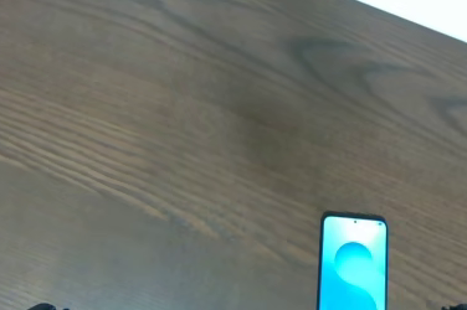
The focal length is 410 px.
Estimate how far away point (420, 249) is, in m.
0.459
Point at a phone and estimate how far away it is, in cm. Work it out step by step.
Pixel: (353, 242)
Endpoints: (319, 288), (387, 292)
Size in pixels = sqrt((387 - 319)**2 + (292 - 288)**2) = 68 px
True size ~ 7.5 cm
Distance = focal length * true size / size in pixels = 410 * 7.5 / 68 = 45.2 cm
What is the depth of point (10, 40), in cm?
46.4
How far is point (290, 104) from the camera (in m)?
0.482
